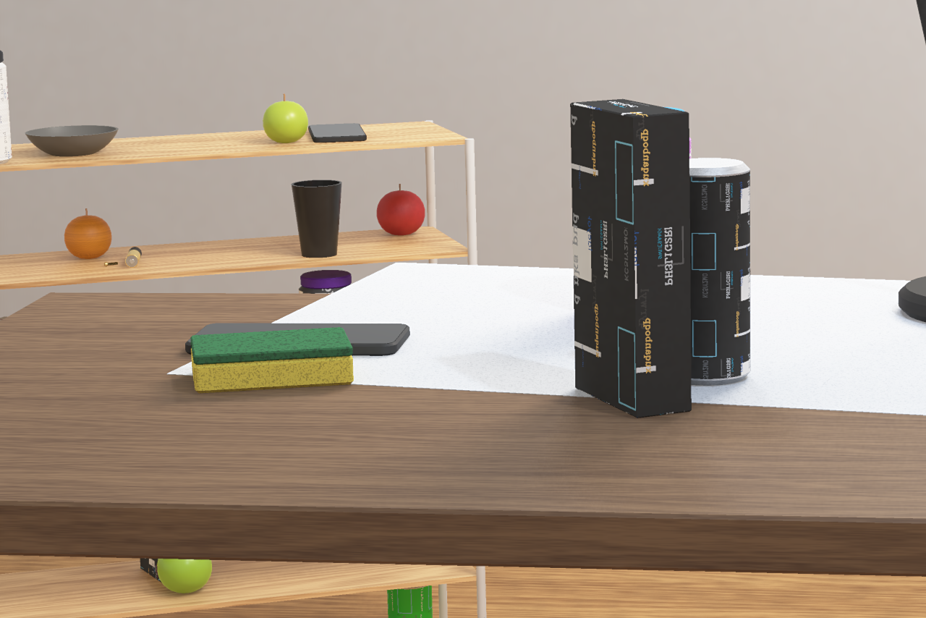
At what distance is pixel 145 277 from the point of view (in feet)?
10.344

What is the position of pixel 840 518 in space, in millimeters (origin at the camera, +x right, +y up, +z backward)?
(185, -103, -1148)

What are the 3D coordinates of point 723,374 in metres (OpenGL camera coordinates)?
(0.158, -0.040, -1.425)

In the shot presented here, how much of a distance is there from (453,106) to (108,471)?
12.324 feet

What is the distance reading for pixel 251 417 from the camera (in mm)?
1383

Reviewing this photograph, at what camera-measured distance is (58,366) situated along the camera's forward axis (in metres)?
1.535

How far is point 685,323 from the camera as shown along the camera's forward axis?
1.354 m

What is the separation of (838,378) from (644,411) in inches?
6.00

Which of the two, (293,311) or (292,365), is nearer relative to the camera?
(292,365)

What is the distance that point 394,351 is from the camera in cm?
154.0

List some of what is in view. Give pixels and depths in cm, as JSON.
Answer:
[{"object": "can", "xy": [720, 271], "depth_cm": 141.2}, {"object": "box", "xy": [631, 255], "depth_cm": 133.8}]

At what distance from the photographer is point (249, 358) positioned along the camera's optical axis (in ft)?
4.739

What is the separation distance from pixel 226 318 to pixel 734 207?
17.13 inches

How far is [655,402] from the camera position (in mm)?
1356

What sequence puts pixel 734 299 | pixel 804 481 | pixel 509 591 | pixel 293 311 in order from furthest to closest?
pixel 509 591 > pixel 293 311 > pixel 734 299 > pixel 804 481

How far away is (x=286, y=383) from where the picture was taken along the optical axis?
145.1 centimetres

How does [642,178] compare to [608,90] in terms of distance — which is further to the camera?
[608,90]

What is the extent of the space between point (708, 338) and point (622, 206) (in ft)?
0.403
